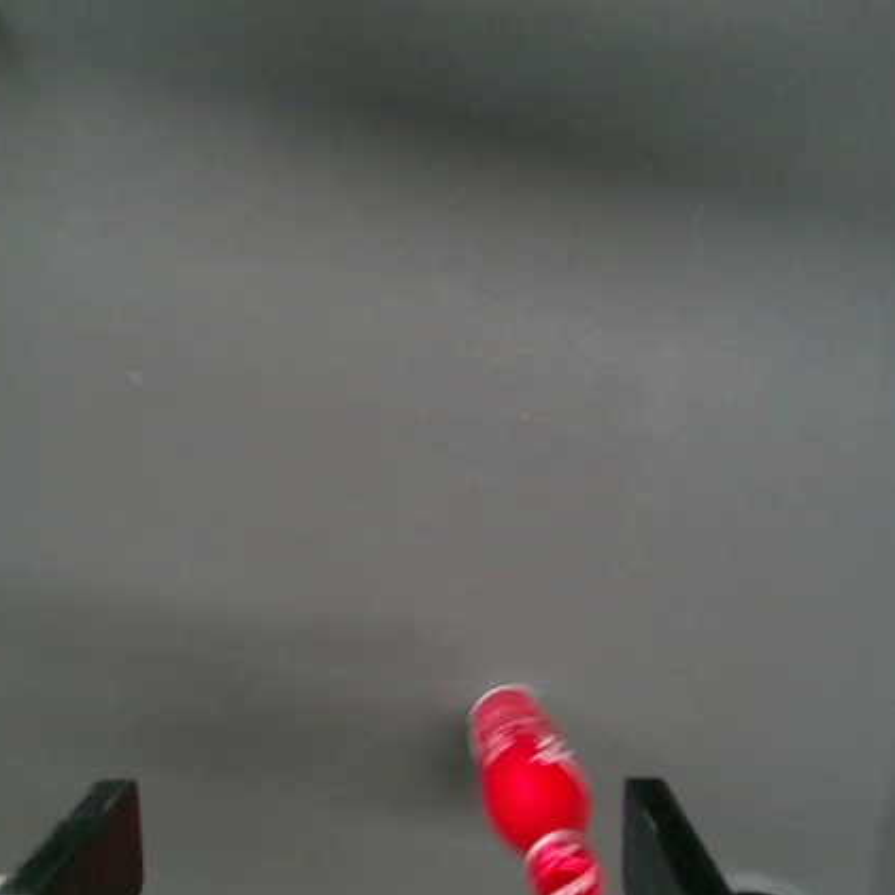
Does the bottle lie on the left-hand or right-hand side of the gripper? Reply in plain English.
Aligning the TCP with the bottle requires a shift to the right.
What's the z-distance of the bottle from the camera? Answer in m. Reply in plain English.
In camera coordinates, the bottle has a depth of 0.385 metres.
